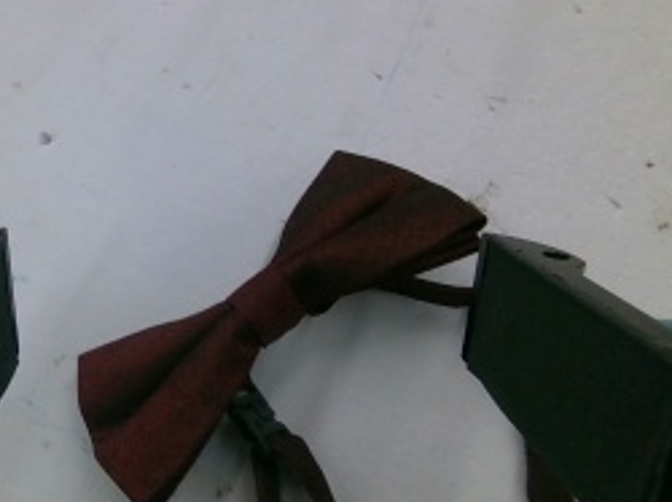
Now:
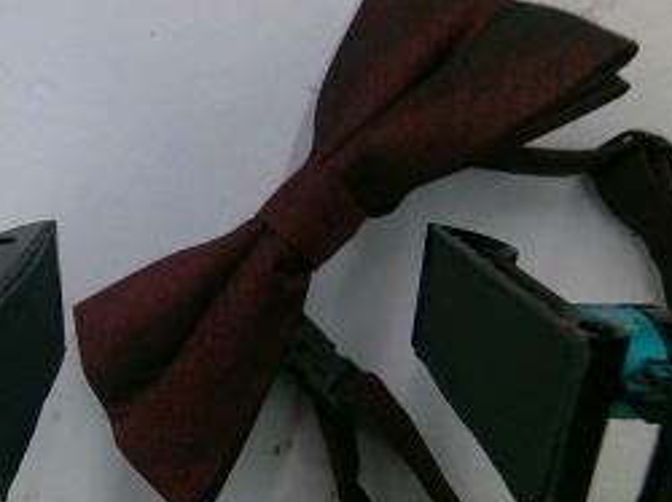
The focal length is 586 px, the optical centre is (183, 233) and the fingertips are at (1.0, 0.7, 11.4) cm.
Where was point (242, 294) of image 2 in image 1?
[208, 350]
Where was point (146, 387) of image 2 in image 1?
[124, 419]
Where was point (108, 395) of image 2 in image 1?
[94, 424]
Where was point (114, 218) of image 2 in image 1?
[120, 294]
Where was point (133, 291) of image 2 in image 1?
[127, 346]
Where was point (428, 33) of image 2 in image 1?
[363, 192]
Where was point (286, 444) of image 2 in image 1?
[226, 488]
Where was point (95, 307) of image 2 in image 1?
[95, 357]
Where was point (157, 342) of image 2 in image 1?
[139, 382]
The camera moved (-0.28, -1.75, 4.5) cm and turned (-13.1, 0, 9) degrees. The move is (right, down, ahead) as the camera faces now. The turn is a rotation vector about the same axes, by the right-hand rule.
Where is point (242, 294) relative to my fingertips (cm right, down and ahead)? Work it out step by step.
In image 1: (208, 350)
Lens distortion: small
With the camera's turn undone = (208, 350) rotated by (13.1, 0, -9) degrees = (215, 210)
Disparity in y = 210 - 294 = -84 px
Pixels from centre = 210 - 233 = -23 px
Depth = (focal length × move down - pixels from centre × move ahead) / disparity = (586 × (-1.75) - (-23) × 4.5) / (-84) = (-1025.5 - (-103.5)) / (-84) = -922 / (-84) = 11.0 cm
Right of the camera = (x - centre x) × depth / focal length = (242 - 183) × 11.0 / 586 = 1.1 cm
Down from the camera = (y - centre y) × depth / focal length = (294 - 233) × 11.0 / 586 = 1.1 cm
From the fingertips = (right, down, depth) - fingertips = (1.1, 1.1, 11.0) - (1.0, 0.7, 11.4) = (0.1, 0.4, -0.4) cm
Between the fingers? yes
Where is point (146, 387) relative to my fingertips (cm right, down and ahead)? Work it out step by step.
In image 1: (124, 419)
Lens distortion: small
With the camera's turn undone = (124, 419) rotated by (13.1, 0, -9) degrees = (145, 286)
Disparity in y = 286 - 387 = -101 px
Pixels from centre = 286 - 233 = 53 px
Depth = (focal length × move down - pixels from centre × move ahead) / disparity = (586 × (-1.75) - 53 × 4.5) / (-101) = (-1025.5 - 238.5) / (-101) = -1264 / (-101) = 12.5 cm
Right of the camera = (x - centre x) × depth / focal length = (146 - 183) × 12.5 / 586 = -0.8 cm
Down from the camera = (y - centre y) × depth / focal length = (387 - 233) × 12.5 / 586 = 3.3 cm
From the fingertips = (right, down, depth) - fingertips = (-0.8, 3.3, 12.5) - (1.0, 0.7, 11.4) = (-1.8, 2.6, 1.1) cm
Between the fingers? no
